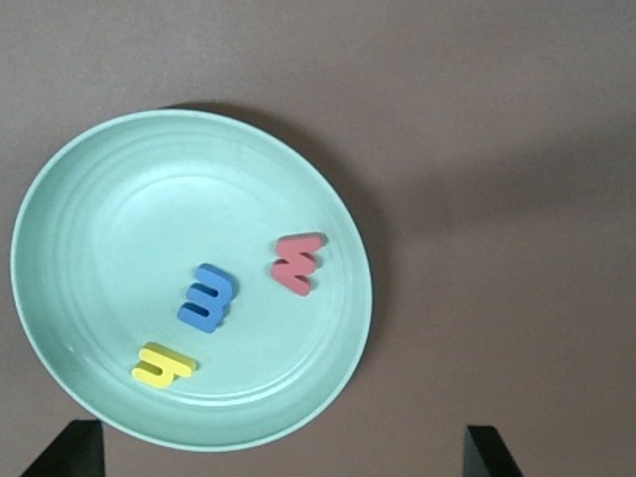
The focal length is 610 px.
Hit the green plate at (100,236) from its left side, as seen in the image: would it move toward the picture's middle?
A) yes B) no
A
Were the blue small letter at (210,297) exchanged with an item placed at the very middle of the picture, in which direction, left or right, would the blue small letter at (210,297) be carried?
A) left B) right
B
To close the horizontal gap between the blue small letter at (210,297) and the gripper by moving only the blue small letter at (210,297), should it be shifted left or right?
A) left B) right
B
